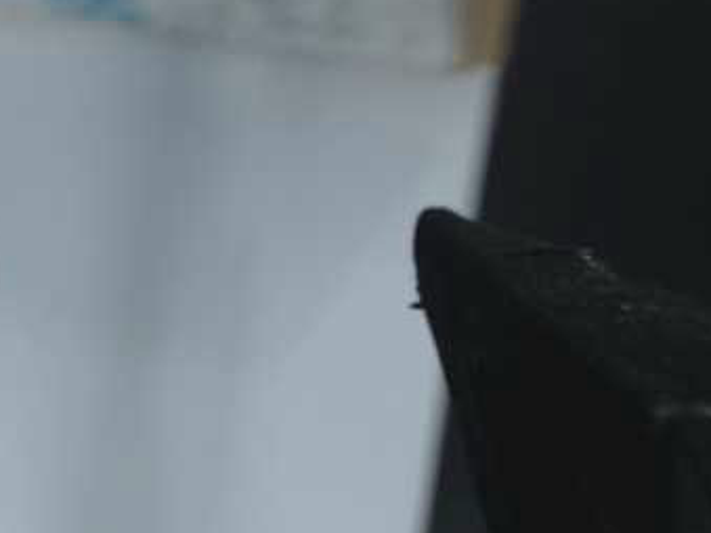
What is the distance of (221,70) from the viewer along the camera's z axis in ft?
0.87

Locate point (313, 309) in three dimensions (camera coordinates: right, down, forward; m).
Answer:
(-0.008, 0.009, 0.271)

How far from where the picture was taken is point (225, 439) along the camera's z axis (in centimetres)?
27.7

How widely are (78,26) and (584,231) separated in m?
0.12

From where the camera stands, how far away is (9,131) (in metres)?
0.27

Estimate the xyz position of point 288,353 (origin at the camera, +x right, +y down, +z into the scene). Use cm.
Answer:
(-1.4, 1.8, 27.3)

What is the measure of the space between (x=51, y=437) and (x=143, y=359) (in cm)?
2.7

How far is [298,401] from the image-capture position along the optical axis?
27.4 cm

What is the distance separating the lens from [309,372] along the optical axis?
27.3cm

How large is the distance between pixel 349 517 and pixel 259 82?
0.296 ft

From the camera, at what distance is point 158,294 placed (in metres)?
0.27

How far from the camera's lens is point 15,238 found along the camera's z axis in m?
0.27

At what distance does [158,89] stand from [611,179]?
102 mm

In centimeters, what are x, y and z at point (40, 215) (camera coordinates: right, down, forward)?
(-6.5, -1.0, 27.2)

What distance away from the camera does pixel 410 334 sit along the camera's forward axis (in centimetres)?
27.0

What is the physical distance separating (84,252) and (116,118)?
0.03m

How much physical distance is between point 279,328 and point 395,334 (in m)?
0.02

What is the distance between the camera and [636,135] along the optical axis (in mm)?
298
